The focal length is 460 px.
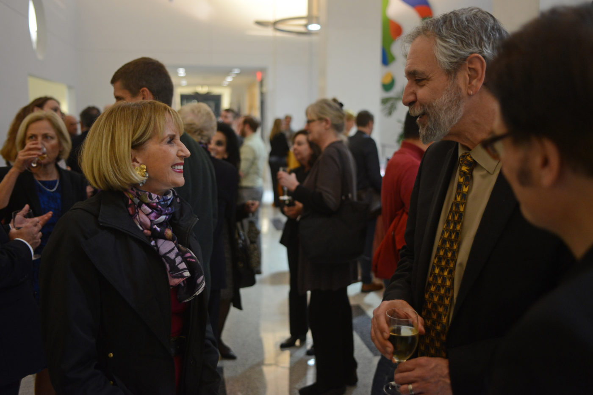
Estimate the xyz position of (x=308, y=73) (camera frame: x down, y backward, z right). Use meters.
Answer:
(-3.57, -13.26, 0.33)

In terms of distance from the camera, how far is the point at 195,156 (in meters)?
2.34

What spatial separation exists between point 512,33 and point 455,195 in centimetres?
76

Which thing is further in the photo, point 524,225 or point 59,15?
point 59,15

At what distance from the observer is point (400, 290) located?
57.7 inches

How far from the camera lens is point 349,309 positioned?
3043 millimetres

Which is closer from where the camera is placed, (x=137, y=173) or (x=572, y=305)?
(x=572, y=305)

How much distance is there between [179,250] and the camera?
5.20 feet

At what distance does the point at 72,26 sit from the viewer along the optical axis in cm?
1058

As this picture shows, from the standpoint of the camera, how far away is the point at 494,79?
658 mm

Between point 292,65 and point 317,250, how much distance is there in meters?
11.1

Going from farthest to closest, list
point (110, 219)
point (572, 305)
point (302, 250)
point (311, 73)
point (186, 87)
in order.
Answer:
point (186, 87), point (311, 73), point (302, 250), point (110, 219), point (572, 305)

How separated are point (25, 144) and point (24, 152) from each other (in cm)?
28

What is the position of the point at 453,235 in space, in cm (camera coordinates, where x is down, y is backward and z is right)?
(11, -133, 45)

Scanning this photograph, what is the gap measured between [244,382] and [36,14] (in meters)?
7.24

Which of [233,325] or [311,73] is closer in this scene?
[233,325]

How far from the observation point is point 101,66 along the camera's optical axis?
11.3 m

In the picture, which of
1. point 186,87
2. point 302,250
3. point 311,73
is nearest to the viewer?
point 302,250

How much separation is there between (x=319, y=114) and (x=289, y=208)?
0.69 m

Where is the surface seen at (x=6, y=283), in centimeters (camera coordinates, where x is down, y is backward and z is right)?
(32, -173, -109)

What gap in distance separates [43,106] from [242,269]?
1929 millimetres

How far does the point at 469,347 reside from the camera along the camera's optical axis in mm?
1134

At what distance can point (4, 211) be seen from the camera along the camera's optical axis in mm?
2455
